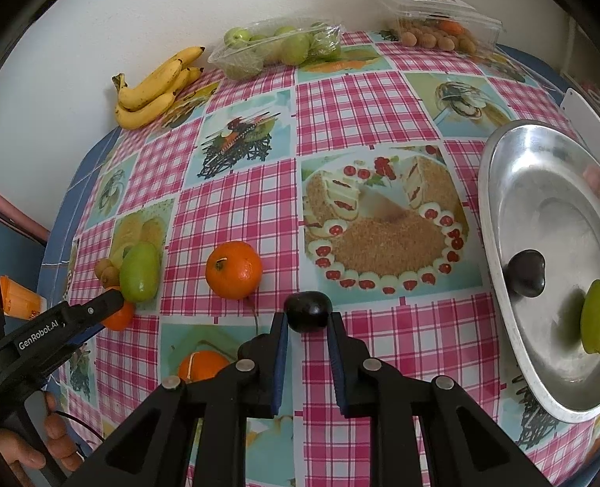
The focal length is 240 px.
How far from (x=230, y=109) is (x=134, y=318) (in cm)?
25.3

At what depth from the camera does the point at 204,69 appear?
0.348 metres

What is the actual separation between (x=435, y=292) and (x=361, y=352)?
0.069 m

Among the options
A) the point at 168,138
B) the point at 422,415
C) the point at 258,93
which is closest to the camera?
the point at 422,415

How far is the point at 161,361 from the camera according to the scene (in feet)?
0.497

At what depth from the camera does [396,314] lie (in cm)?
12.4

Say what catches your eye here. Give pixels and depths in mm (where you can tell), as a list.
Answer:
- green mango (597, 315)
- dark plum (307, 312): 119 mm
- silver tray (497, 231)

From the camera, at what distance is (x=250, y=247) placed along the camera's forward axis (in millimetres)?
145

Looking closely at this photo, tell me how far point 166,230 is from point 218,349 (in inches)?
4.94

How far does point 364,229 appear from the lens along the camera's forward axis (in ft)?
0.491

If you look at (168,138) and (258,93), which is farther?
(168,138)

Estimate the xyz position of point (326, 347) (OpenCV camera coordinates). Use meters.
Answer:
(0.015, 0.059, 0.127)

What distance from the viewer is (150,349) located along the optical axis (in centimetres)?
15.9

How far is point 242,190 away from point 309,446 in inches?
7.52

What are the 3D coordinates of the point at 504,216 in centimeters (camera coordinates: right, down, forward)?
(13.9, -2.1, 12.0)

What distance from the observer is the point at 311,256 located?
152 mm

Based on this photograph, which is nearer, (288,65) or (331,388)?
(331,388)

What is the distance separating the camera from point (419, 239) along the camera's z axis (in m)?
0.137
